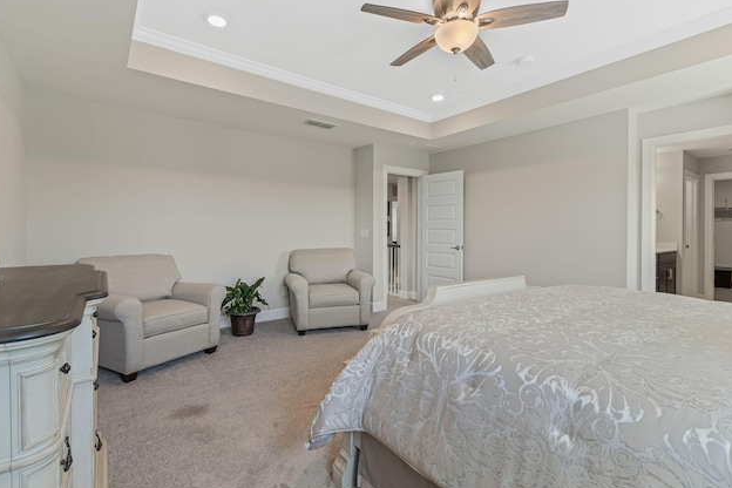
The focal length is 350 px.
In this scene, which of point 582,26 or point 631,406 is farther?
point 582,26

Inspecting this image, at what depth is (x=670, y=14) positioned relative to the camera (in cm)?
251

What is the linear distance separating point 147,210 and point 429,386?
143 inches

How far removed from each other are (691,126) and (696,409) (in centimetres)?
380

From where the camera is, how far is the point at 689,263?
551 centimetres

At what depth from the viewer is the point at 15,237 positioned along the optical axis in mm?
2636

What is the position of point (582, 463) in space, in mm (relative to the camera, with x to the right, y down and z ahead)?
(485, 493, 787)

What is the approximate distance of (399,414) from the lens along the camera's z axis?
1.26m

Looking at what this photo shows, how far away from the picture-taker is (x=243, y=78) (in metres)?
3.14

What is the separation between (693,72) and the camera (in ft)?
8.94

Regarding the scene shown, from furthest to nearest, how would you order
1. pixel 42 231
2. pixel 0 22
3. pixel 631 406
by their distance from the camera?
pixel 42 231 → pixel 0 22 → pixel 631 406

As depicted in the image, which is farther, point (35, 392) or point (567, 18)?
point (567, 18)

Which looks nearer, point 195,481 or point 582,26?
point 195,481

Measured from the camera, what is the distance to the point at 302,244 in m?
4.76

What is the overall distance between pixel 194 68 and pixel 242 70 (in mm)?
405

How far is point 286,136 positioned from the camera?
4535 mm

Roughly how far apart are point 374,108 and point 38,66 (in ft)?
9.77

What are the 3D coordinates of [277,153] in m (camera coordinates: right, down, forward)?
(-1.15, -1.18, 4.51)

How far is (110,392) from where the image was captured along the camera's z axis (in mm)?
2473

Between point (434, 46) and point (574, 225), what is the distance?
256 centimetres

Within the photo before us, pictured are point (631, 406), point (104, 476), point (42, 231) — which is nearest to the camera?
point (631, 406)

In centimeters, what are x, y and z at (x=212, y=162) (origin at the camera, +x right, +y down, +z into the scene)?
(-178, -95, 404)

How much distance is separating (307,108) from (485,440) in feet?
10.9
